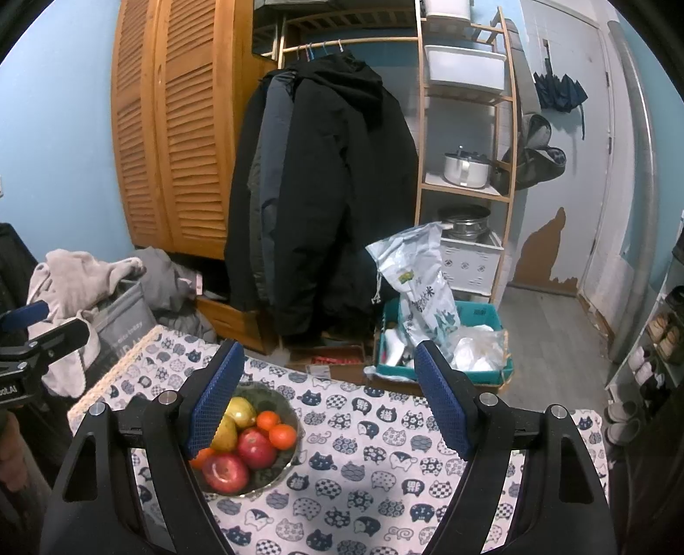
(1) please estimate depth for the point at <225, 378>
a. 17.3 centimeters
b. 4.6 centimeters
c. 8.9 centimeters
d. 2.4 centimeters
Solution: c
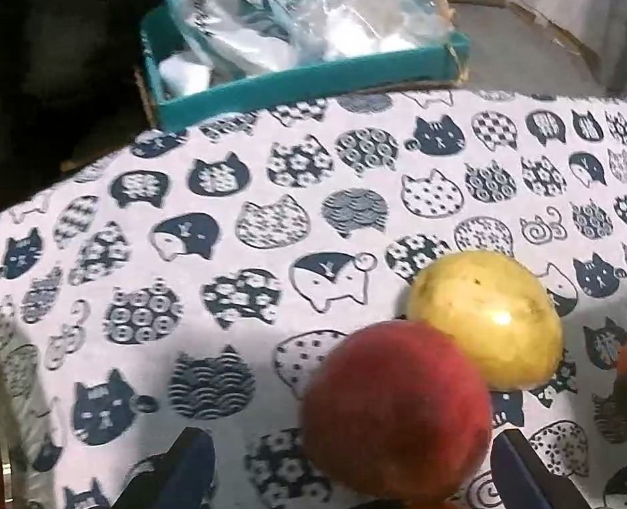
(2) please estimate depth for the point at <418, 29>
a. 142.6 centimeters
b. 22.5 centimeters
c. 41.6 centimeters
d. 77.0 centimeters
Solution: c
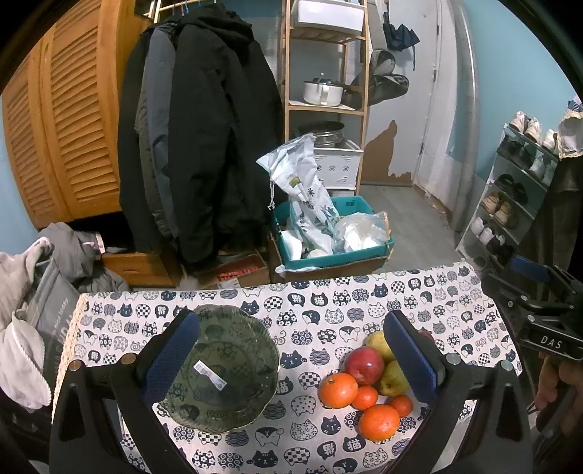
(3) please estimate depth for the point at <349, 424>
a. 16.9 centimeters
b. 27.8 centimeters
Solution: b
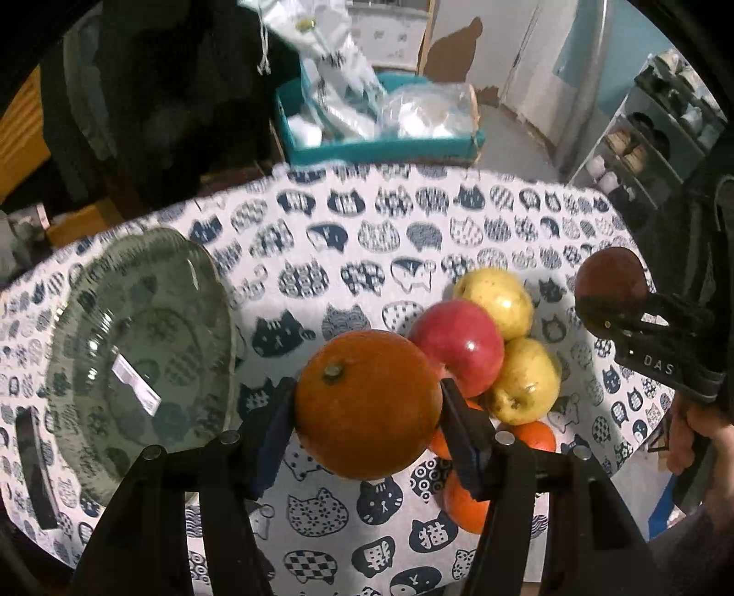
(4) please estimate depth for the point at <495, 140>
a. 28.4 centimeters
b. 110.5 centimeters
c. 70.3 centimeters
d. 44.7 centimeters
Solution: b
